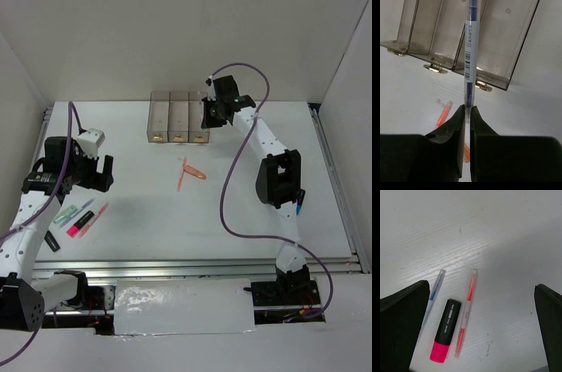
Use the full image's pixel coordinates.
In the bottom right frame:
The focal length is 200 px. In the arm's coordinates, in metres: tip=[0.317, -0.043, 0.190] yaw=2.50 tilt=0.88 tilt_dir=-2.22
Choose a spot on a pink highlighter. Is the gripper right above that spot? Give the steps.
Pink highlighter: pixel (444, 335)
Spot straight below the gripper: (483, 274)
Gap right in the image ~ -0.063 m
Gap up in the image ~ -0.099 m
Image right, in the arm's axes = (cos(yaw), sin(yaw)) = (cos(2.50), sin(2.50)) = (-0.801, 0.598)
Image up, in the arm's axes = (-sin(yaw), cos(yaw)) = (-0.598, -0.801)
Move = gap right * image right + gap up * image up = -0.063 * (-0.801, 0.598) + (-0.099) * (-0.598, -0.801) = (0.110, 0.042) m
Target = tip + move = (0.317, -0.043) + (0.110, 0.042) = (0.427, -0.001) m
Length of the move = sqrt(0.110**2 + 0.042**2) = 0.118 m
Lined up (within 0.02 m)? 0.118 >= 0.02, so no
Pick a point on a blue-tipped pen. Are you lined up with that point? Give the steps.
Blue-tipped pen: pixel (433, 293)
Spot straight below the gripper: (483, 274)
Gap right in the image ~ -0.084 m
Gap up in the image ~ -0.031 m
Image right, in the arm's axes = (cos(yaw), sin(yaw)) = (cos(2.50), sin(2.50)) = (-0.801, 0.598)
Image up, in the arm's axes = (-sin(yaw), cos(yaw)) = (-0.598, -0.801)
Move = gap right * image right + gap up * image up = -0.084 * (-0.801, 0.598) + (-0.031) * (-0.598, -0.801) = (0.086, -0.025) m
Target = tip + move = (0.317, -0.043) + (0.086, -0.025) = (0.403, -0.068) m
Length of the move = sqrt(0.086**2 + (-0.025)**2) = 0.090 m
Lined up (within 0.02 m)? 0.090 >= 0.02, so no
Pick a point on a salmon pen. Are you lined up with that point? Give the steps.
Salmon pen: pixel (466, 313)
Spot straight below the gripper: (483, 274)
Gap right in the image ~ -0.029 m
Gap up in the image ~ -0.064 m
Image right, in the arm's axes = (cos(yaw), sin(yaw)) = (cos(2.50), sin(2.50)) = (-0.801, 0.598)
Image up, in the arm's axes = (-sin(yaw), cos(yaw)) = (-0.598, -0.801)
Move = gap right * image right + gap up * image up = -0.029 * (-0.801, 0.598) + (-0.064) * (-0.598, -0.801) = (0.062, 0.034) m
Target = tip + move = (0.317, -0.043) + (0.062, 0.034) = (0.379, -0.009) m
Length of the move = sqrt(0.062**2 + 0.034**2) = 0.071 m
Lined up (within 0.02 m)? 0.071 >= 0.02, so no
